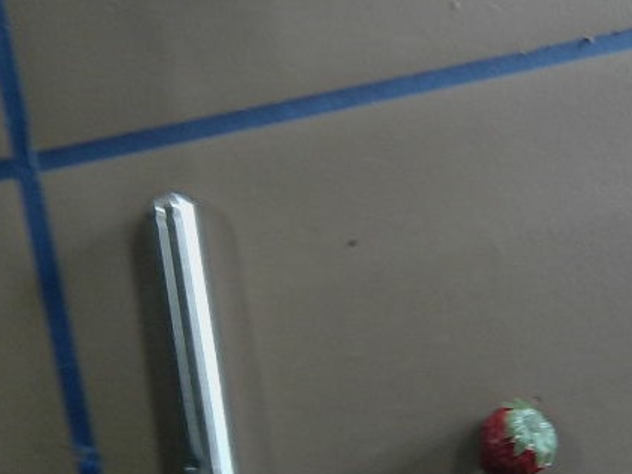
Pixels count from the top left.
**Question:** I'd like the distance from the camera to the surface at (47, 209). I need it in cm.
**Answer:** 32.6 cm

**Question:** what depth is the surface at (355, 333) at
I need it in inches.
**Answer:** 12.9 in

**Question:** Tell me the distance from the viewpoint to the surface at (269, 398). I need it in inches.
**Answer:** 12.9 in

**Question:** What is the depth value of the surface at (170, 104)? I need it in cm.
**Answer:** 32.5 cm

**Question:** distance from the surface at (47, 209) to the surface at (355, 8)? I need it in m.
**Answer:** 0.168 m

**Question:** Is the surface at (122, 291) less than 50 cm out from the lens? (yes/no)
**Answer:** Yes

